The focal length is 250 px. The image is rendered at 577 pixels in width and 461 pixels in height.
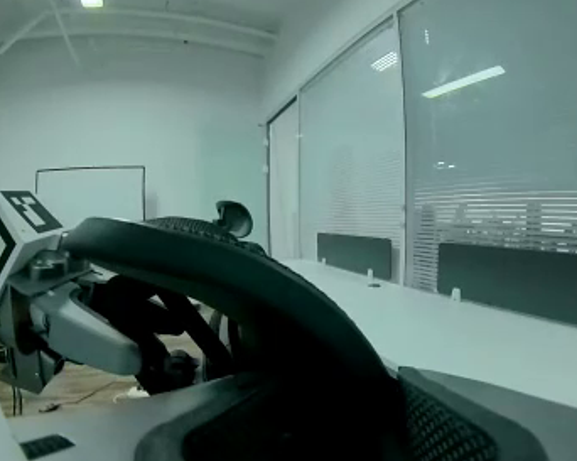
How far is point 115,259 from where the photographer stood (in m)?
0.071

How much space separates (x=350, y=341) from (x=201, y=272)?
0.172 feet

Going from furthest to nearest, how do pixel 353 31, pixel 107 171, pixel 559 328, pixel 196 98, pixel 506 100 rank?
pixel 196 98, pixel 107 171, pixel 353 31, pixel 506 100, pixel 559 328

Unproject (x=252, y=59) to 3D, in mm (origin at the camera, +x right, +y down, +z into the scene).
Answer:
(-575, -2388, 3286)

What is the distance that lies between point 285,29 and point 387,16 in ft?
6.146

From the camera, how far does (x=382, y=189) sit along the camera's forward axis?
1.423 m

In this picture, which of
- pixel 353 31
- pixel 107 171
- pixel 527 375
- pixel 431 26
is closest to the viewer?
pixel 527 375

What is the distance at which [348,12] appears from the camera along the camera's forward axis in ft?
5.371

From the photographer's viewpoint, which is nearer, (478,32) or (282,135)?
(478,32)

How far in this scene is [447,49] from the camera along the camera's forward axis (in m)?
0.952

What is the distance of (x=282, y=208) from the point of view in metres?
2.864

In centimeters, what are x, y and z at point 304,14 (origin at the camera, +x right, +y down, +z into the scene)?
(8.1, -228.2, 226.6)

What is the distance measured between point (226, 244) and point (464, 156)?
3.976ft

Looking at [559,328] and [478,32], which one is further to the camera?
[478,32]

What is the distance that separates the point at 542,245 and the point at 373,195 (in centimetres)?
97.6

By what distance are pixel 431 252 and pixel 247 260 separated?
4.139 feet

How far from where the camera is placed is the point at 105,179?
2544 mm

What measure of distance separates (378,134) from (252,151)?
2.193 metres

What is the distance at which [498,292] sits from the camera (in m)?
0.786

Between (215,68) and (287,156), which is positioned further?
(215,68)

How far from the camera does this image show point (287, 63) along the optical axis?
8.538 feet

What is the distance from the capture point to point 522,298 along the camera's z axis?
0.696 meters

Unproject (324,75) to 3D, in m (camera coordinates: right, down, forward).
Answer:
(0.268, -1.316, 1.968)
